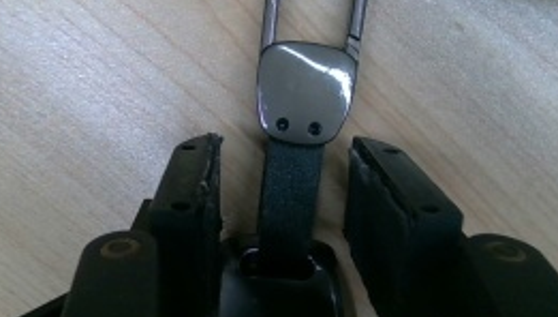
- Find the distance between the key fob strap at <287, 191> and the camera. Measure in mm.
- 89 millimetres
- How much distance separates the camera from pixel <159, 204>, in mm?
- 70 millimetres
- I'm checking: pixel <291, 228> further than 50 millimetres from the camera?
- yes
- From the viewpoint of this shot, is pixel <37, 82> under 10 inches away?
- yes
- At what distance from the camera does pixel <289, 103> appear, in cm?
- 8.6 centimetres
